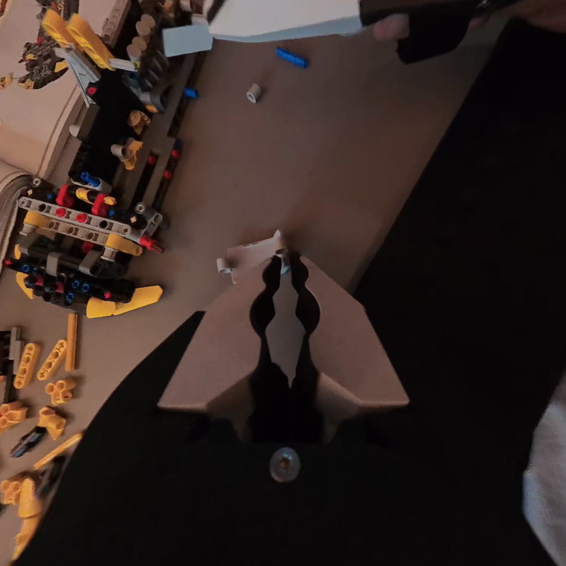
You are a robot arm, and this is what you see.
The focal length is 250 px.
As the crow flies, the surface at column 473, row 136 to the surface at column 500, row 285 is 8cm.
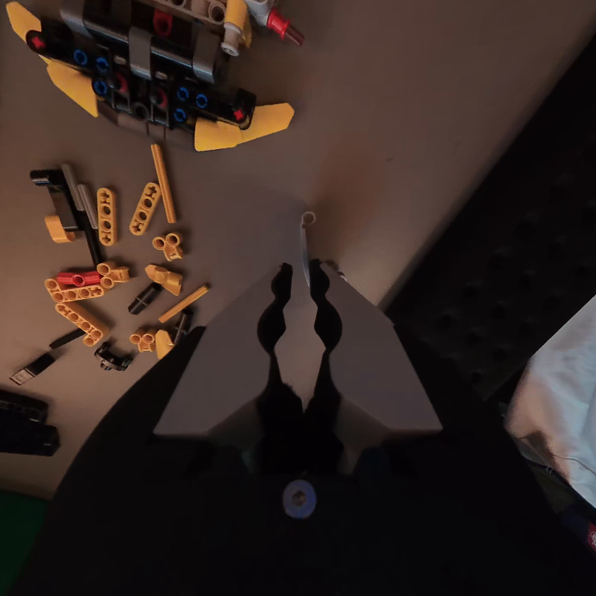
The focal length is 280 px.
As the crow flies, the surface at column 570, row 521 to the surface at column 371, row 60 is 57cm.
